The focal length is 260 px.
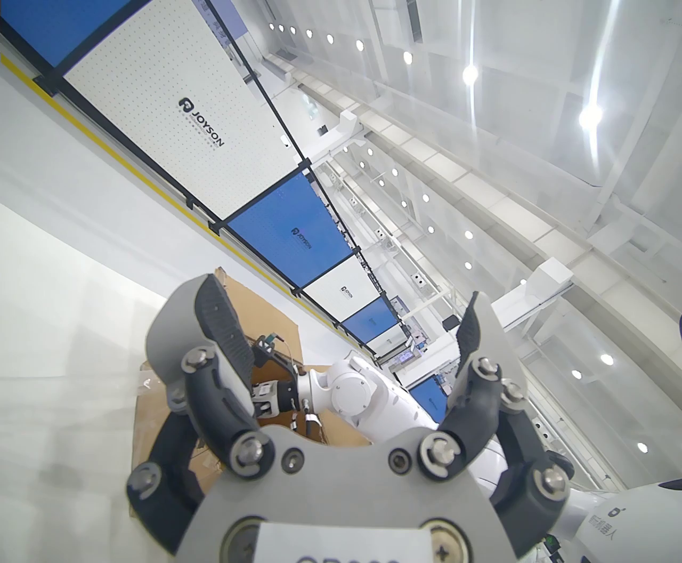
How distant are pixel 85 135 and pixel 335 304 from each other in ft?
11.603

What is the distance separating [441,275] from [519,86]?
6015mm

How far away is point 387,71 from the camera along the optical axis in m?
8.905

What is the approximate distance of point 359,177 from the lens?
1068.8 centimetres

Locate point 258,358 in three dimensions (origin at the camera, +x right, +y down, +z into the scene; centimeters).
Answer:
(-15.0, 13.0, 42.9)

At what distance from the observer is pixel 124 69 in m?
1.504

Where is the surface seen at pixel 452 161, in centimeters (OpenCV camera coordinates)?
(383.6, -438.8, 916.0)

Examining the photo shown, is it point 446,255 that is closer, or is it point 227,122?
point 227,122

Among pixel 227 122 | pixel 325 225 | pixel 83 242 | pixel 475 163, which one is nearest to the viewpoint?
pixel 83 242

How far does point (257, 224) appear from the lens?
8.889 feet

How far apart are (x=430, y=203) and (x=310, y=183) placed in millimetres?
8491

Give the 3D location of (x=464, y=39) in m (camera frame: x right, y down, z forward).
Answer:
(3.184, -6.613, 6.476)

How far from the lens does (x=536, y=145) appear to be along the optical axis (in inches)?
267.78

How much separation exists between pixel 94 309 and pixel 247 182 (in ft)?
7.322

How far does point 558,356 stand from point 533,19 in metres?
9.553

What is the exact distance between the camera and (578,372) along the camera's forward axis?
7863mm

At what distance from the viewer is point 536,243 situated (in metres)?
7.207

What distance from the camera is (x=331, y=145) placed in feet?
31.034

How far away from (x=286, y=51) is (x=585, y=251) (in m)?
13.513

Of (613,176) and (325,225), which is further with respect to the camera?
(613,176)

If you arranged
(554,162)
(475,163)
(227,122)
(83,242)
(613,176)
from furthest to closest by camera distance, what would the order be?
1. (475,163)
2. (554,162)
3. (613,176)
4. (227,122)
5. (83,242)

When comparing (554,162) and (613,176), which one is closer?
(613,176)

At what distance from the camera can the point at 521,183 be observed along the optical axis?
305.45 inches
